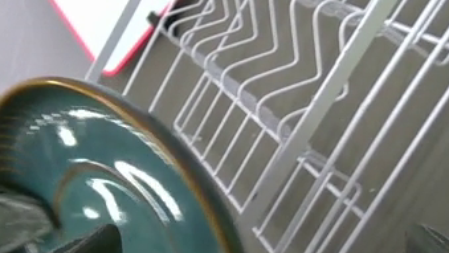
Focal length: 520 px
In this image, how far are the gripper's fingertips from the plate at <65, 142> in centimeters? around 9.2 centimeters
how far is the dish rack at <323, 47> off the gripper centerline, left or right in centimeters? right: 4.4 centimeters
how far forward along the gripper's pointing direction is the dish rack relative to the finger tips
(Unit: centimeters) around 26.1 centimeters
